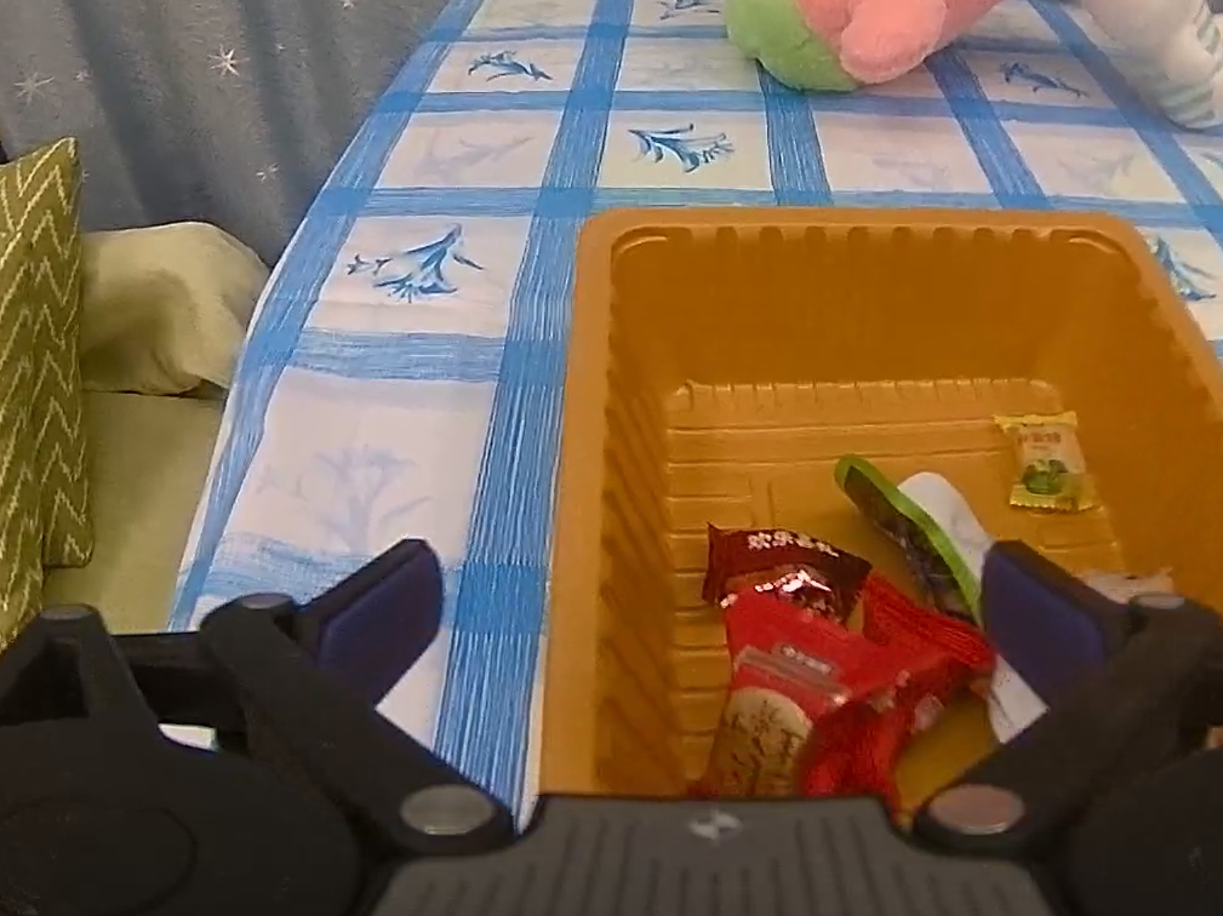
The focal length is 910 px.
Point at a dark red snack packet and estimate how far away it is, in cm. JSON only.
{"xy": [782, 562], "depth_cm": 27.1}
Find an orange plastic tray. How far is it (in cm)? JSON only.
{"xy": [741, 349], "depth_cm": 34.3}
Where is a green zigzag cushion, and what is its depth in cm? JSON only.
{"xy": [27, 196], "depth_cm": 61.8}
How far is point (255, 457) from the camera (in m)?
0.309
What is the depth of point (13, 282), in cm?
55.5
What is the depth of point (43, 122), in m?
0.764
